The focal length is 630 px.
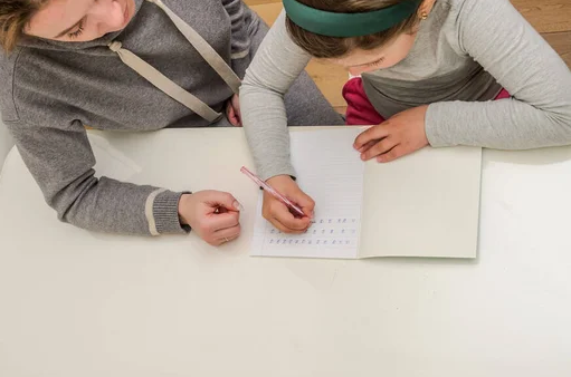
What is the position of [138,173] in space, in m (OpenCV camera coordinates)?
(-0.24, -0.02, 1.01)

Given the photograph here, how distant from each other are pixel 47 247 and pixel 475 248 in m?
0.65

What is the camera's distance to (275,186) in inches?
34.9

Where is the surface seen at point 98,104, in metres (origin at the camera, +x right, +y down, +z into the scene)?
(-0.30, -0.13, 0.99)

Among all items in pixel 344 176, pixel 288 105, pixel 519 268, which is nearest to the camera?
pixel 519 268

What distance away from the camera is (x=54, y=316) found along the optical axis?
3.02 ft

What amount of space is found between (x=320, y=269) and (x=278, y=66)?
1.03ft

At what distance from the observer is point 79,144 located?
976 millimetres

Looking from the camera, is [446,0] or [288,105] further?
[288,105]

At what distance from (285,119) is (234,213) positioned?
0.60 ft

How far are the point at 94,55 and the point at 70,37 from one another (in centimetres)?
14

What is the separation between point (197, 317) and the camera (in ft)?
2.79

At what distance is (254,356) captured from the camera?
0.80 metres

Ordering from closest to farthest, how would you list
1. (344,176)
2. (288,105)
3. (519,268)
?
1. (519,268)
2. (344,176)
3. (288,105)

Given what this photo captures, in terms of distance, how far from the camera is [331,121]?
1207 mm

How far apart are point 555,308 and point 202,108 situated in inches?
26.0

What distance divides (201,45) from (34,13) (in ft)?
1.18

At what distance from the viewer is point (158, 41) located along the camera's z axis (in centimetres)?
99

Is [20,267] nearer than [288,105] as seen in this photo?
Yes

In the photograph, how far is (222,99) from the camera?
1.18 meters

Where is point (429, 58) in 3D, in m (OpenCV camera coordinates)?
(0.20, -0.18, 0.86)

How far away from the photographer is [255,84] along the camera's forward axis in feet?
3.22

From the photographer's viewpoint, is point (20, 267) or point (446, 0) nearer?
point (446, 0)
